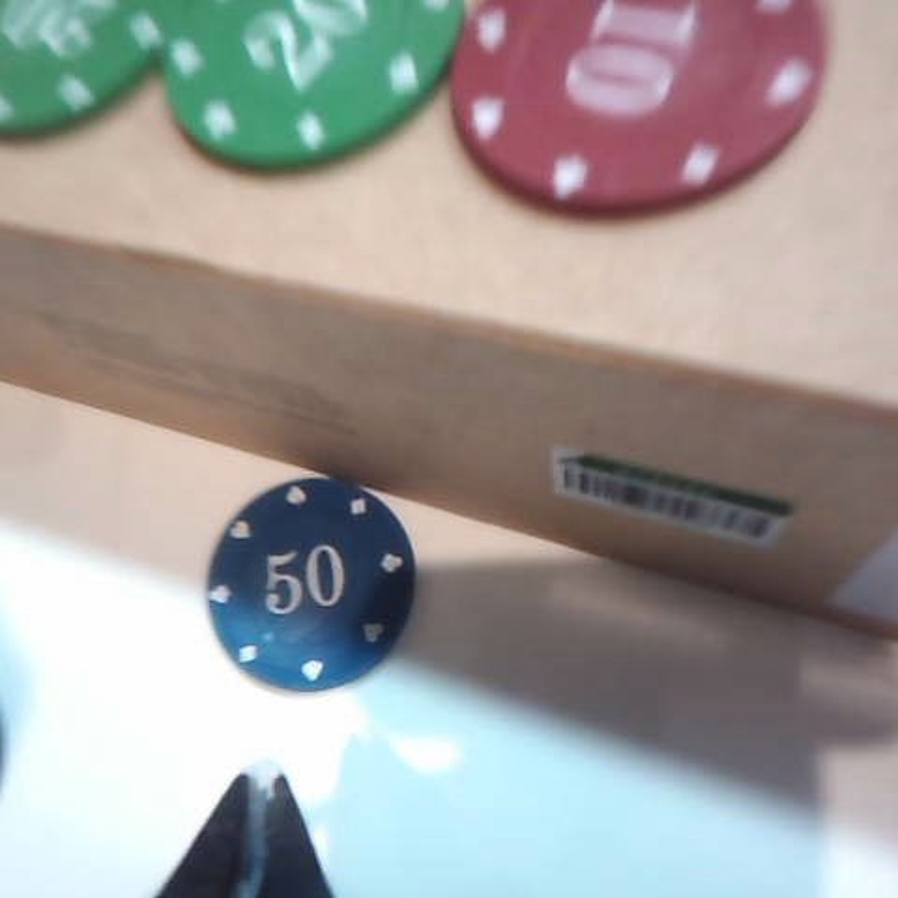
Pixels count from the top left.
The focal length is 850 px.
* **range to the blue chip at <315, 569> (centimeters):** 15
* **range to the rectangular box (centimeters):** 10
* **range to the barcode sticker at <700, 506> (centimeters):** 11
